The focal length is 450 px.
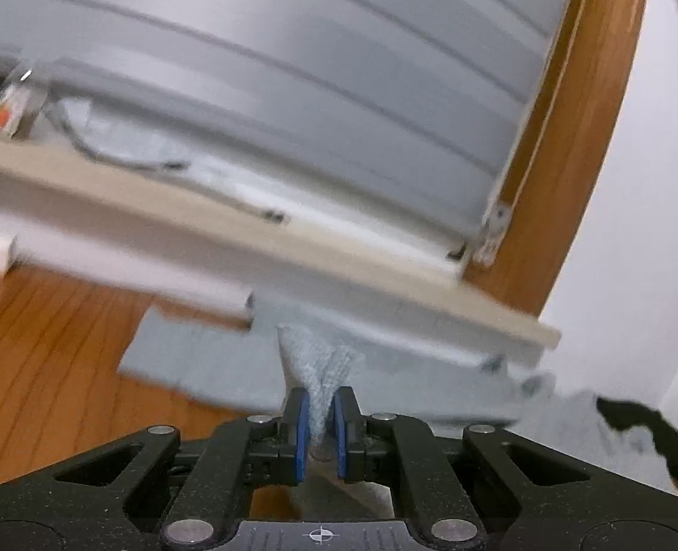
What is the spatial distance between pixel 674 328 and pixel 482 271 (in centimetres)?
56.6

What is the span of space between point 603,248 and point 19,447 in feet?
2.441

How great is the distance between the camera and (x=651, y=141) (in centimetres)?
59.8

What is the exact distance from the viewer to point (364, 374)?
0.441 m

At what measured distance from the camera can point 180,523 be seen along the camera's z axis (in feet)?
0.195

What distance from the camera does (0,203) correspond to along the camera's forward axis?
35.5cm

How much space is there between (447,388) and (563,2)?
1.982 feet

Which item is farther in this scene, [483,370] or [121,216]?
[483,370]

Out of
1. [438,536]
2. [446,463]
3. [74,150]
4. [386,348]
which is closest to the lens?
[438,536]

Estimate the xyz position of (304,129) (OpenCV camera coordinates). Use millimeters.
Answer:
(-39, -172, 513)

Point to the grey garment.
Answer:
(313,366)

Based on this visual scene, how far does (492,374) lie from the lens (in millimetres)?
588

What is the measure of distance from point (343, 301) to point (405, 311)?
0.081 m

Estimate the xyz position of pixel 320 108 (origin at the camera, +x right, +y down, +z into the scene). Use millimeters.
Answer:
(-20, -198, 511)

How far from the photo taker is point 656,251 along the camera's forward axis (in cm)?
67.8

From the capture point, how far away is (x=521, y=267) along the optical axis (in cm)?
56.9

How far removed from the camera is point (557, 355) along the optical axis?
66.2cm

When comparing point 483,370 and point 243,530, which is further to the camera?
point 483,370

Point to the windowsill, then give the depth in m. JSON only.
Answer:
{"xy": [252, 239], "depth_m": 0.418}
